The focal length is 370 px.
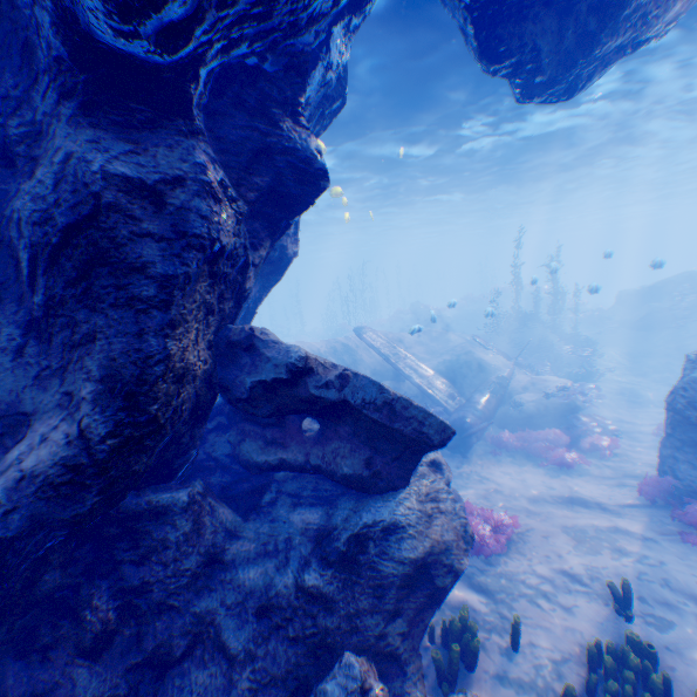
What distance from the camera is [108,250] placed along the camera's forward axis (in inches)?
138

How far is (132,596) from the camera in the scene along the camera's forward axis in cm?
421

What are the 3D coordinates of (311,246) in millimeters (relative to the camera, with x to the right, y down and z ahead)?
(-6120, -16556, 61287)

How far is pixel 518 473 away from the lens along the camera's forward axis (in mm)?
12520

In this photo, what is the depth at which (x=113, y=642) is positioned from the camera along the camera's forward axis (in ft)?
12.9

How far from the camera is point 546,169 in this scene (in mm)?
26634

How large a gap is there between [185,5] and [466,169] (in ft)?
83.4

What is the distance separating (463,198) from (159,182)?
115ft

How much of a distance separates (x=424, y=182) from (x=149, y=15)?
88.1 feet

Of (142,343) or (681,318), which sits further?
(681,318)

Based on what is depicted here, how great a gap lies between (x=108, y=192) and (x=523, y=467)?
13752mm

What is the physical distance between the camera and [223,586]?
4.52 metres

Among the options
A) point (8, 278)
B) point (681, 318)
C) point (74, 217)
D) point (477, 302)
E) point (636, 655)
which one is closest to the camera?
point (74, 217)

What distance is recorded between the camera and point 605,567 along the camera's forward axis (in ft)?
24.6

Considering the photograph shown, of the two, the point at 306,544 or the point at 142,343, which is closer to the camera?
the point at 142,343

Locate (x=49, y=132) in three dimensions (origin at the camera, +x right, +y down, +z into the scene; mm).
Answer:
(-2855, -2057, 3619)

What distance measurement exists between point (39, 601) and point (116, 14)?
5.29 meters

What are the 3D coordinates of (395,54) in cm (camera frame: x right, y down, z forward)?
(142, -891, 1147)

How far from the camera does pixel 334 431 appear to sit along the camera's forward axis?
5592mm

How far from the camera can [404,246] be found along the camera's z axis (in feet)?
255

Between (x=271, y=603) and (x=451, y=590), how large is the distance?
4.32 metres

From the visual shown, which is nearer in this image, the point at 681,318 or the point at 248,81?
the point at 248,81

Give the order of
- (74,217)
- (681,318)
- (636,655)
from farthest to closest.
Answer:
(681,318)
(636,655)
(74,217)
